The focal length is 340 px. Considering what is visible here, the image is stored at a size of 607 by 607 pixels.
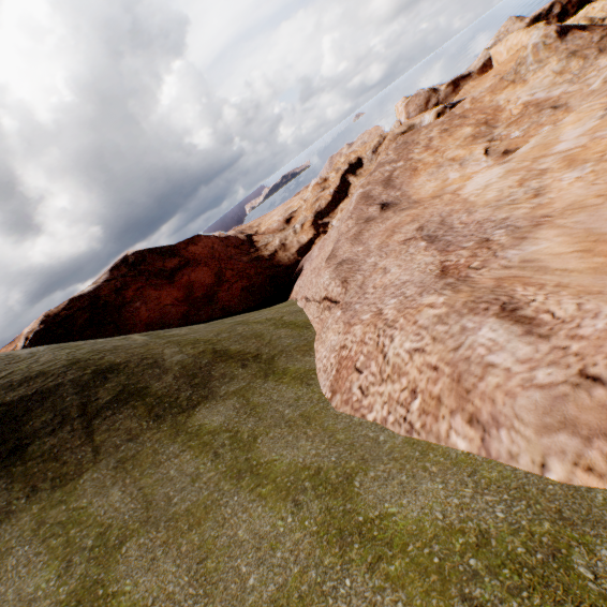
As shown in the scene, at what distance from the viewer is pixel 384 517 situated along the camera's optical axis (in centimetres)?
470

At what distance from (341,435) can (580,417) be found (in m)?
4.01

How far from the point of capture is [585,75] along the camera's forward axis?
20.7 m

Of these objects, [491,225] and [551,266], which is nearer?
[551,266]

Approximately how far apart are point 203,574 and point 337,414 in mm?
3987

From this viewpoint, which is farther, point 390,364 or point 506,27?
point 506,27

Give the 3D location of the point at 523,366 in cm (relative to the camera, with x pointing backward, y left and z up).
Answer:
(-527, -334, -96)

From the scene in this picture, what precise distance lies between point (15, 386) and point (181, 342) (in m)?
5.73

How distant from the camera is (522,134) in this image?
60.9ft

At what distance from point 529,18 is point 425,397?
243 ft

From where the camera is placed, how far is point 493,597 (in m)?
3.21

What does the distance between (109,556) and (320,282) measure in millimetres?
11352

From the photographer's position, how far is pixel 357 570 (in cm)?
412

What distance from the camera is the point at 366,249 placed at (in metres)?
15.3

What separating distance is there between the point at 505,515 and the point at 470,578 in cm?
88

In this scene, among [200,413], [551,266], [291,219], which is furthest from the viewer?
[291,219]

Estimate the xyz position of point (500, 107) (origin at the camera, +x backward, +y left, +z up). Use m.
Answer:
(-24.80, -13.69, 13.61)

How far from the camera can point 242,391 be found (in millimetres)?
10411

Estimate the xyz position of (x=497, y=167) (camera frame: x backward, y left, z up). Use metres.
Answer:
(-13.89, -7.59, 5.31)

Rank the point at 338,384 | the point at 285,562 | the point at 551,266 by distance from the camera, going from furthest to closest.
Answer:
the point at 338,384
the point at 551,266
the point at 285,562

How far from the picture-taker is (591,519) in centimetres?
360

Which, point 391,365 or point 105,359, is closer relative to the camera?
point 391,365

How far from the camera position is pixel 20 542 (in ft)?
22.3
